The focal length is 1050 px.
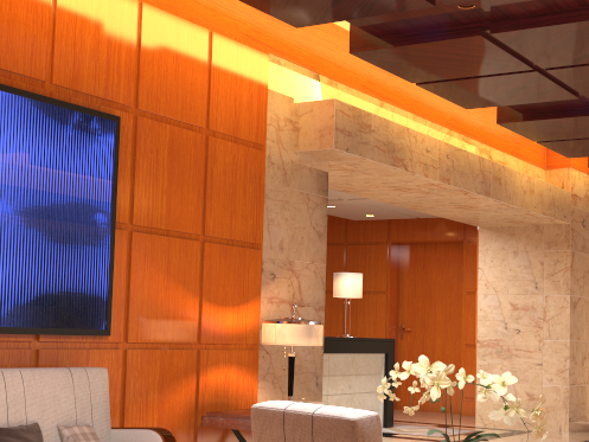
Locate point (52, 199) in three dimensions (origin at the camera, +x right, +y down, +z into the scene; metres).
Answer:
(-1.49, -0.13, 6.45)

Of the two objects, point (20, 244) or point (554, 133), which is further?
point (554, 133)

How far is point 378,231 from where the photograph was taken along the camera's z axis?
1699cm

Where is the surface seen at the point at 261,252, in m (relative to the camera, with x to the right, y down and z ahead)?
(-0.27, 0.26, 8.41)

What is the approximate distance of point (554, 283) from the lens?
13978mm

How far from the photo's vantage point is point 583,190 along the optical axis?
14.4m

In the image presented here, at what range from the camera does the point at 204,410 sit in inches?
304

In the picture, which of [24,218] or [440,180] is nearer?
[24,218]

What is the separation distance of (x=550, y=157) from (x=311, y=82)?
5.96 m

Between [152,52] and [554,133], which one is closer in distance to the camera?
[152,52]

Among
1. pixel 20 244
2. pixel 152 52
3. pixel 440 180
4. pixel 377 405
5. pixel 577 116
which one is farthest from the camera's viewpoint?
pixel 377 405

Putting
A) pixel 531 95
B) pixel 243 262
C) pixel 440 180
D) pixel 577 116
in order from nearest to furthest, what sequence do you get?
pixel 243 262 → pixel 531 95 → pixel 577 116 → pixel 440 180

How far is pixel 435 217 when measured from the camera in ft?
50.7

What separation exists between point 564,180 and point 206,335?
770cm

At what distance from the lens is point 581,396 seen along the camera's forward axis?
14127 millimetres

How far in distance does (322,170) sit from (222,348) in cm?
213

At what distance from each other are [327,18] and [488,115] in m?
5.92

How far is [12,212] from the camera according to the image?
6175mm

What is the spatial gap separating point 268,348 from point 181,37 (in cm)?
261

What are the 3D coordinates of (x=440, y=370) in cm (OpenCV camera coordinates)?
(67, 68, 480)

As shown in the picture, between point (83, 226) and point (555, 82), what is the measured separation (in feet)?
13.6

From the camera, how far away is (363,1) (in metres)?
6.65

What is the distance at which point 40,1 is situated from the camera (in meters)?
6.50
